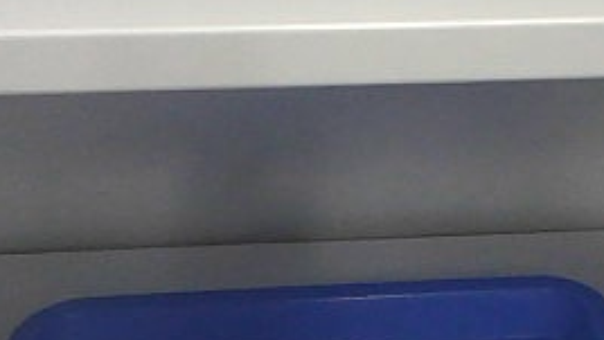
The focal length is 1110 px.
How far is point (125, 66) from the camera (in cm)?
31.7
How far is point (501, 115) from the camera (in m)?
0.744
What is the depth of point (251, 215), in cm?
75.8
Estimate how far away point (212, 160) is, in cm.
73.7
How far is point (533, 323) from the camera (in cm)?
64.3
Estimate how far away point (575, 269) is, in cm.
72.3
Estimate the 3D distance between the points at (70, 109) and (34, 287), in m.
0.115
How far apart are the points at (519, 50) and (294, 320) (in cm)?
34.4
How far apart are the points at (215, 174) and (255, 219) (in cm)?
4.3
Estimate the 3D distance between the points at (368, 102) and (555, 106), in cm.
12.5
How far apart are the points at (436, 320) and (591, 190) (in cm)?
18.4
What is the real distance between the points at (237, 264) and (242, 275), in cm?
1.5
